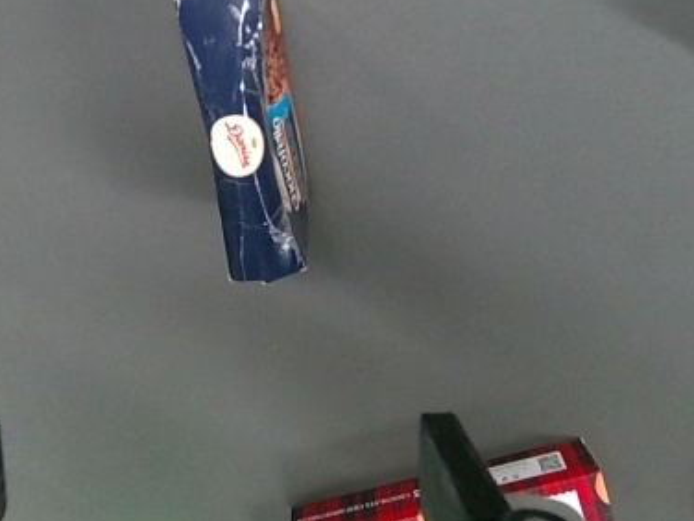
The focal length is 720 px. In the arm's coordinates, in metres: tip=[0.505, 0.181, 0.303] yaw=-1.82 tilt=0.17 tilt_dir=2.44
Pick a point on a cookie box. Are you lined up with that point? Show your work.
Cookie box: at (250, 130)
Where the gripper would land: (259, 171)
Error right in the picture ≈ -0.004 m
Error up in the picture ≈ 0.021 m
Picture right, in the arm's axes = (cos(yaw), sin(yaw)) = (cos(-1.82), sin(-1.82)) = (-0.247, -0.969)
Picture up, in the arm's axes = (-sin(yaw), cos(yaw)) = (0.969, -0.247)
Move = error right × picture right + error up × picture up = -0.004 × (-0.247, -0.969) + 0.021 × (0.969, -0.247) = (0.021, -0.001) m
Goal = tip + move = (0.505, 0.181) + (0.021, -0.001) = (0.526, 0.180) m
Length of the move = √(0.021² + (-0.001)²) = 0.021 m
Lined up (within 0.02 m)? 0.021 ≥ 0.02, so no
